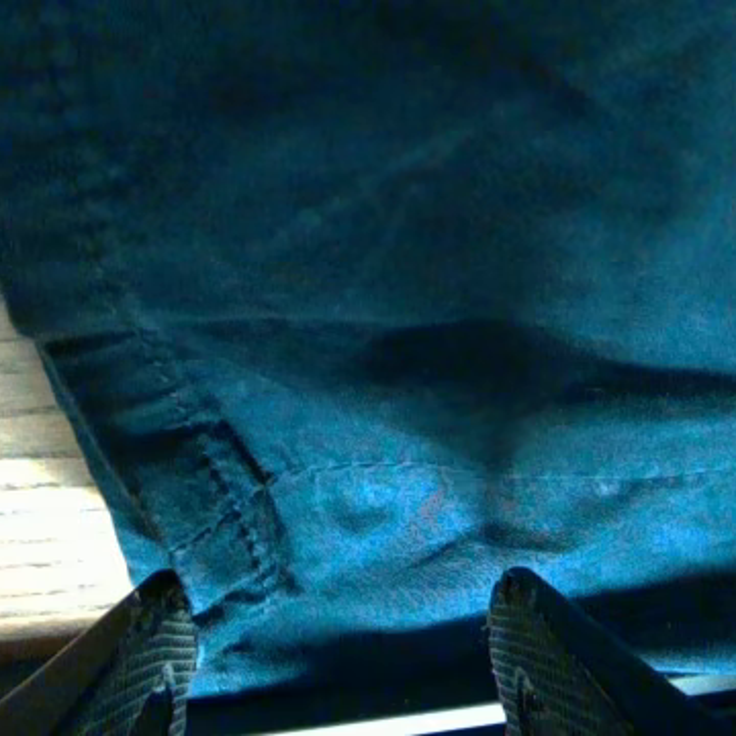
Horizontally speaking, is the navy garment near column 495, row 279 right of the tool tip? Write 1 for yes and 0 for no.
1
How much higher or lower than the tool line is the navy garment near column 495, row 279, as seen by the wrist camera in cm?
Shift 4.7 centimeters up to line up.
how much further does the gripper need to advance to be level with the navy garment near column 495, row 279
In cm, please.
About 0.6 centimeters along the axis.
